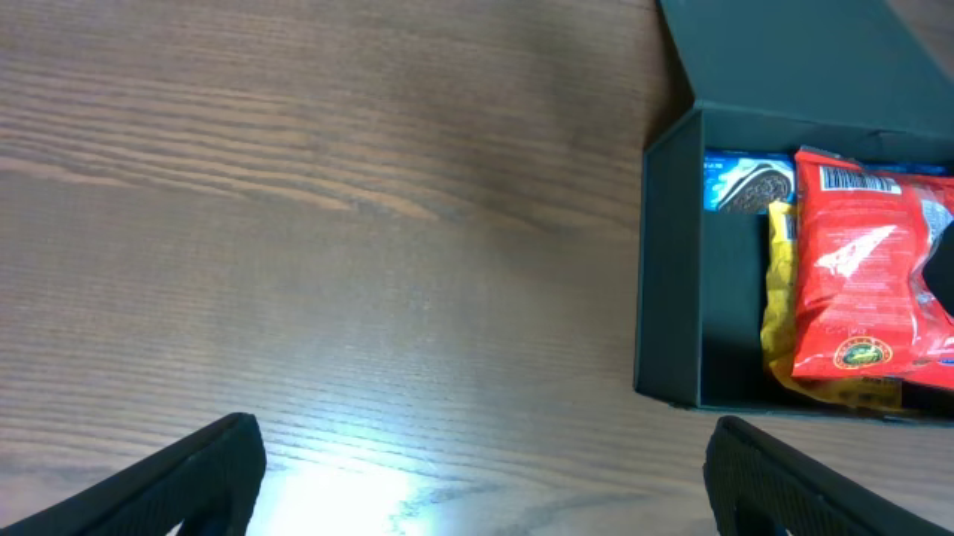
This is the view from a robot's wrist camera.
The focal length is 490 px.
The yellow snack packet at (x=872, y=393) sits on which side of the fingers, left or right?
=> Right
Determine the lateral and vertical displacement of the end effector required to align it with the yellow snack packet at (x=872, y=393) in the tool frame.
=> Right: 10.3 inches, down: 5.6 inches
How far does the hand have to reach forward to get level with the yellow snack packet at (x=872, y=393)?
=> Roughly 7.1 inches
